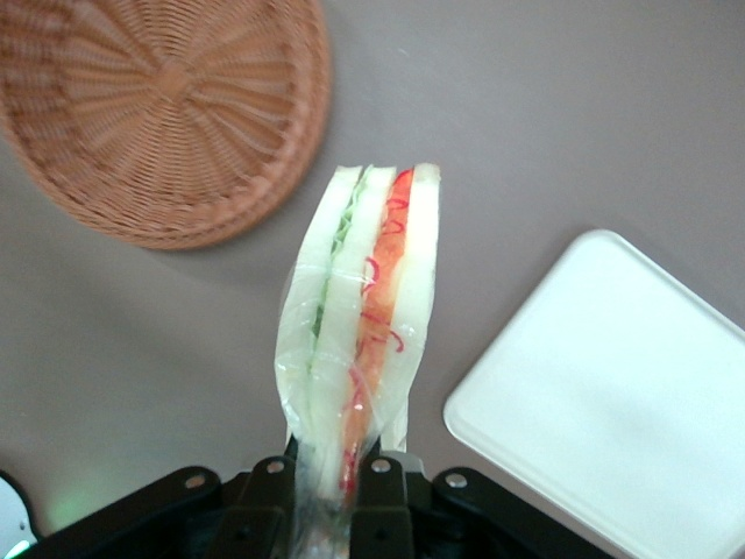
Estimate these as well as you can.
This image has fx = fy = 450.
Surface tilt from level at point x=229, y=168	4 degrees
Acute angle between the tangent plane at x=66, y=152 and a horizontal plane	54 degrees
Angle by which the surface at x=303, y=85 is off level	55 degrees
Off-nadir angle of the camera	11 degrees
